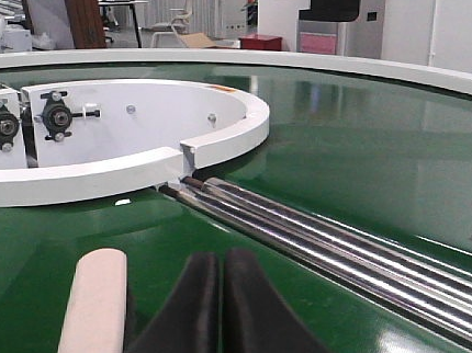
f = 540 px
the broom lateral position vs fingertips (cm; use signs: + is left): 7.3
fingertip plane to the broom (cm): 15.9
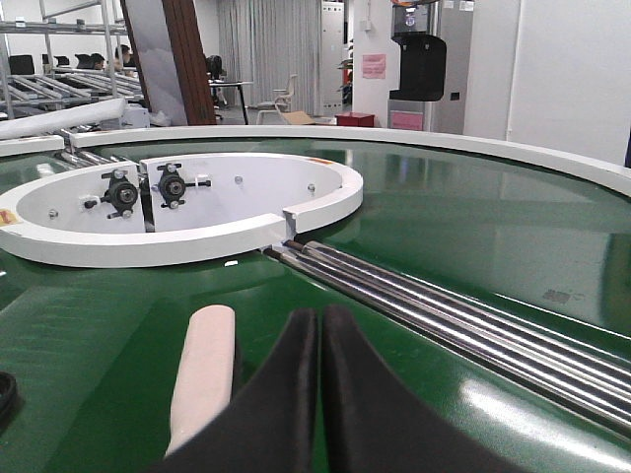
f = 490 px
the broom lateral position vs fingertips (cm; positive means left): 7.1
fingertip plane to the broom (cm): 15.7
